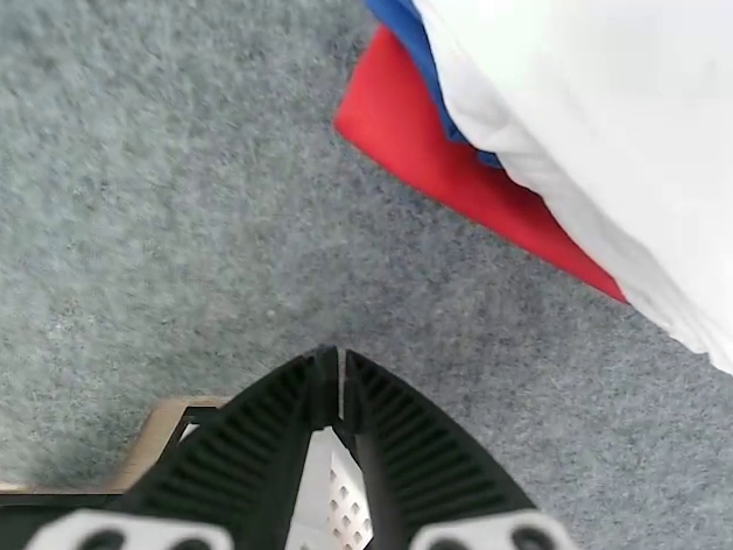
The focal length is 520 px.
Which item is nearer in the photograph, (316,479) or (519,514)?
(519,514)

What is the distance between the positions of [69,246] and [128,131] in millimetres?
55

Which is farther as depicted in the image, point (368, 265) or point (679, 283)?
point (368, 265)

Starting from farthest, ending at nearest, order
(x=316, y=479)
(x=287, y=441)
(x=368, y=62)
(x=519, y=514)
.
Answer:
(x=316, y=479)
(x=368, y=62)
(x=287, y=441)
(x=519, y=514)

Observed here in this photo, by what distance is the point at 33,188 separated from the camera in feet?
0.674

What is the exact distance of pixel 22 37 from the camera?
0.186 meters

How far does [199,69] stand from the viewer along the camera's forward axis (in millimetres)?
190

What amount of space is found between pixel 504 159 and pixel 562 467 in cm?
18.0

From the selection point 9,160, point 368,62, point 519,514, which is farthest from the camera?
point 9,160

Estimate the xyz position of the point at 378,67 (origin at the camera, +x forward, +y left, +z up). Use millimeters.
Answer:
(166, -4, 65)

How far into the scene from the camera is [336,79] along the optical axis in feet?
0.627

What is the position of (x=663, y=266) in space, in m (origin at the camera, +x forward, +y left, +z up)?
(0.118, -0.067, 0.002)

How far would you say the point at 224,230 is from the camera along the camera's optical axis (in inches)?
8.32

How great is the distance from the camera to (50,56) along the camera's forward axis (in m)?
0.189

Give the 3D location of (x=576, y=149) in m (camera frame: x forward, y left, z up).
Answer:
(0.119, -0.047, 0.028)

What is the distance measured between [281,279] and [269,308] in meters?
0.014

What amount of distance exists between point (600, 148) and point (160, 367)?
19.7 cm

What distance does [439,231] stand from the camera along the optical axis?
211mm

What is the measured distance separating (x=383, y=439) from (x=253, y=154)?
0.135m

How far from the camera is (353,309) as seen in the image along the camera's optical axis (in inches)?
8.80

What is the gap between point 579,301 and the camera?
0.731 ft

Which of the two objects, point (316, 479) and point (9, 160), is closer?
point (9, 160)

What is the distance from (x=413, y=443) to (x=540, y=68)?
85 mm
